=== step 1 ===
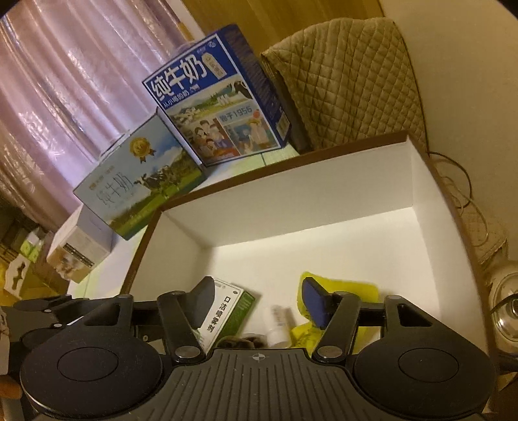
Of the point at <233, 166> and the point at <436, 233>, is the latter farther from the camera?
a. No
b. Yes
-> a. No
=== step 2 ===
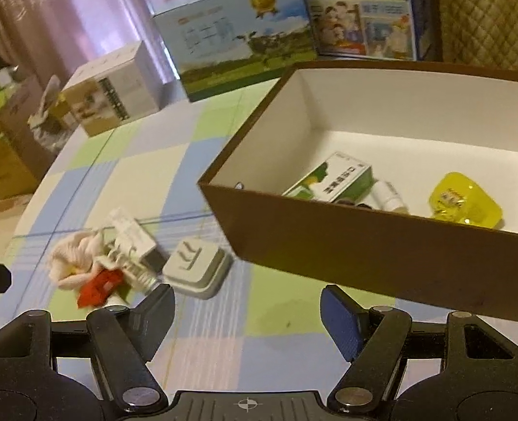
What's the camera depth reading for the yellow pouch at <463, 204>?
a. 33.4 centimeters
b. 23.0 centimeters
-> a. 33.4 centimeters
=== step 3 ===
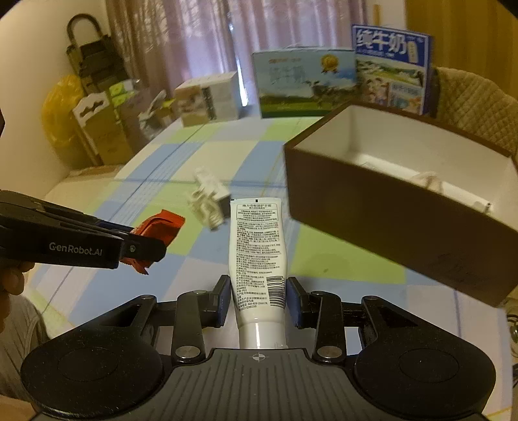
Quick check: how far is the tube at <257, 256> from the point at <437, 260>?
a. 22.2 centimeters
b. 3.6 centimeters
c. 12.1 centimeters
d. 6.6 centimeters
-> a. 22.2 centimeters
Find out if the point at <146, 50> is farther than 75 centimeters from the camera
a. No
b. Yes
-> b. Yes
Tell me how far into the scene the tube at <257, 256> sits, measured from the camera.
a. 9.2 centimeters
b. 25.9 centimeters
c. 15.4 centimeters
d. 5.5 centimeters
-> c. 15.4 centimeters
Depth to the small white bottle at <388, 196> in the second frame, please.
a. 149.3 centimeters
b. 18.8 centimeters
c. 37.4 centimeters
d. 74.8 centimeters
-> c. 37.4 centimeters
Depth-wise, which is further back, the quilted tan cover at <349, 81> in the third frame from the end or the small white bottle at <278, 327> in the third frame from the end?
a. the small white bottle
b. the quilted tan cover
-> b. the quilted tan cover
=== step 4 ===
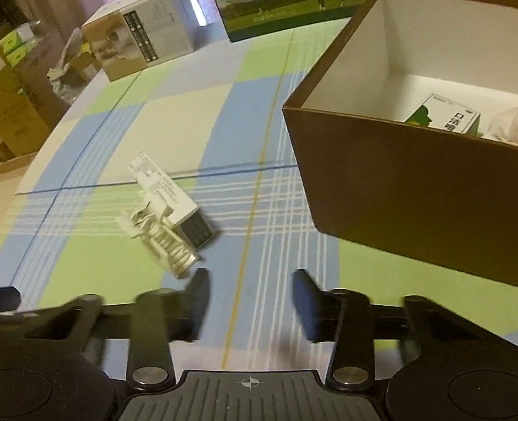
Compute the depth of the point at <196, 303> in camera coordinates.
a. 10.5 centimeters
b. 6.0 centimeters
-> a. 10.5 centimeters
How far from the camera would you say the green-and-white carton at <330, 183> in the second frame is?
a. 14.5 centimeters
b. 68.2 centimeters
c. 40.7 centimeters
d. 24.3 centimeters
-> c. 40.7 centimeters
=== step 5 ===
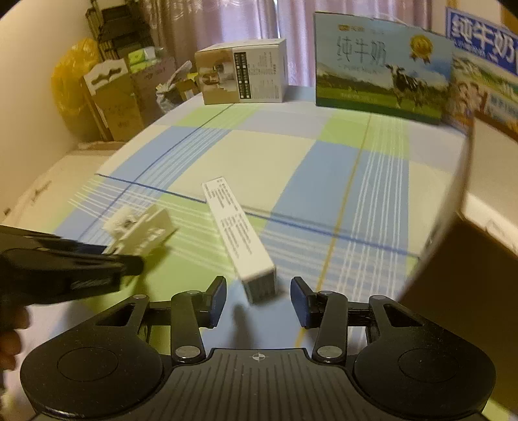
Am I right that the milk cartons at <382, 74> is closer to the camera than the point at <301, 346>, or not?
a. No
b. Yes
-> a. No
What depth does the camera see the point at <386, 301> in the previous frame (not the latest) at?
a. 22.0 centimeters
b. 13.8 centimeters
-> a. 22.0 centimeters
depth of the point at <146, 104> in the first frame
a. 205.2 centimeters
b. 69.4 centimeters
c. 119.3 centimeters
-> c. 119.3 centimeters
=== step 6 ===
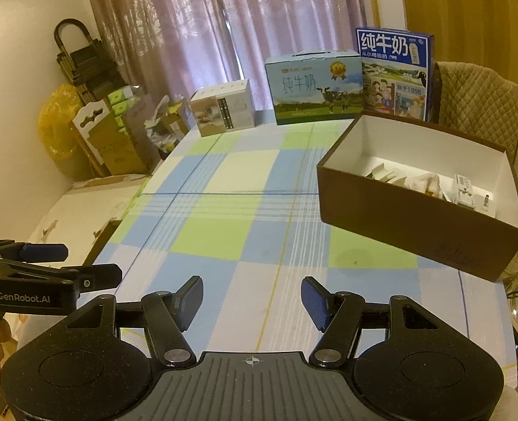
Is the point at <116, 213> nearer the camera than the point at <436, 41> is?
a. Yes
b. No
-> b. No
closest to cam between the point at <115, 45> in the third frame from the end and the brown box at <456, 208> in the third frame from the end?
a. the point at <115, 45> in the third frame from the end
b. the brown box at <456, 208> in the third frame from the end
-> b. the brown box at <456, 208> in the third frame from the end
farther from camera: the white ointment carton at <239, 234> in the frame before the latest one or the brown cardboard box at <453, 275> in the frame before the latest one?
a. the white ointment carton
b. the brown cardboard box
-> a. the white ointment carton
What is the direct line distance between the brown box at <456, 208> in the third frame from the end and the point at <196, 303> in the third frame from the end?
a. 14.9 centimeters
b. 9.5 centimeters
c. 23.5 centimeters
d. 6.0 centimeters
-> a. 14.9 centimeters
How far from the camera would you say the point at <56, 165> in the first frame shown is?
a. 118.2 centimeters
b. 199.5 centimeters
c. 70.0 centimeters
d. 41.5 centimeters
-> a. 118.2 centimeters
